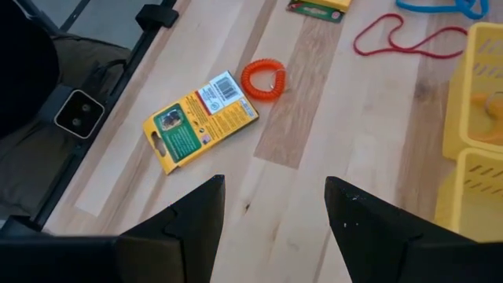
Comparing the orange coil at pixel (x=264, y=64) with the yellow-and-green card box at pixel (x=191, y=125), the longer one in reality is the yellow-and-green card box.
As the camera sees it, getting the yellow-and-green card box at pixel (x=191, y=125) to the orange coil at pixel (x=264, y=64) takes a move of 0.078m to the right, 0.071m up and 0.021m forward.
